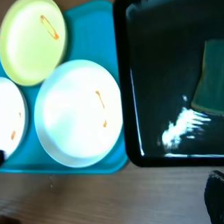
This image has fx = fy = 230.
sideways offset of the sponge at <223, 75> from fingertips:
right by 163 mm
